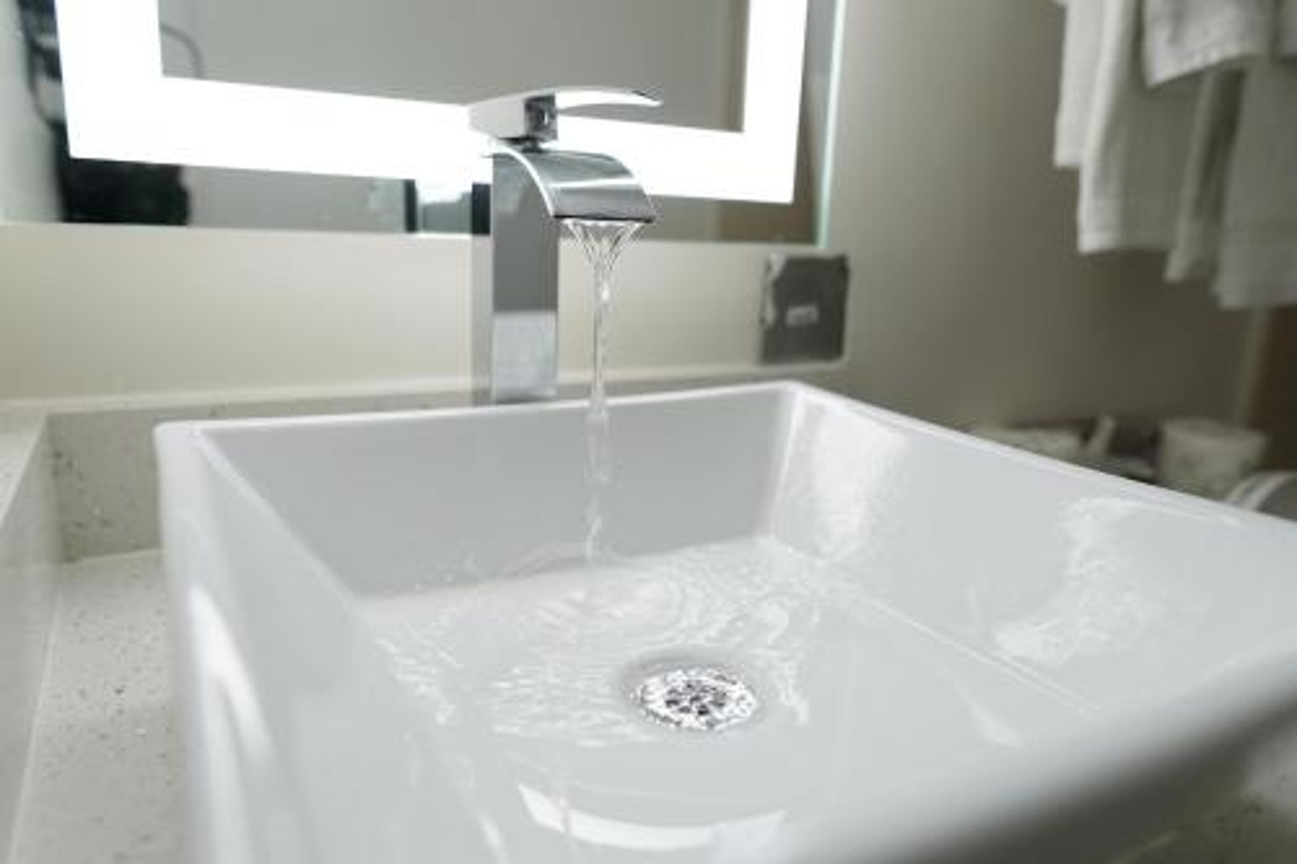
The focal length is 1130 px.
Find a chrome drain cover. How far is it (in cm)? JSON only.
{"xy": [696, 699], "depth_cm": 70.4}
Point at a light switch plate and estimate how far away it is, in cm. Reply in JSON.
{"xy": [805, 307], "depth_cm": 108.1}
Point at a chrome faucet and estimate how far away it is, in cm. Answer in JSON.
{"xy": [535, 234], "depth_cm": 80.7}
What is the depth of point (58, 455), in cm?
78.8
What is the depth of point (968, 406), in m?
1.244
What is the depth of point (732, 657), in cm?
75.2
